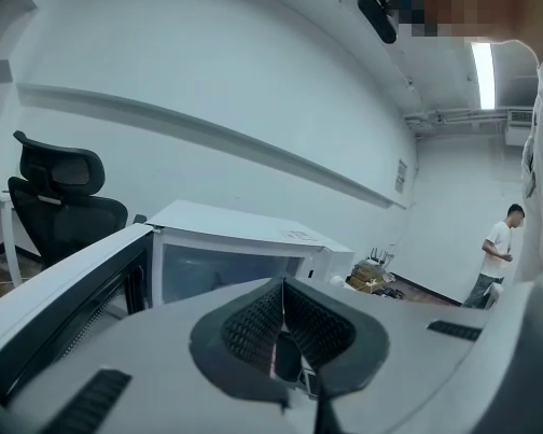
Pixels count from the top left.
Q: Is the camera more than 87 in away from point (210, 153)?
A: No
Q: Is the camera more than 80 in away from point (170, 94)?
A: No
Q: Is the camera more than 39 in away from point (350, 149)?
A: Yes
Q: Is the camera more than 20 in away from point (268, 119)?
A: Yes
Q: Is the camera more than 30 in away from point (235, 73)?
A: Yes
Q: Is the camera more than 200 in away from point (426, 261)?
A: No
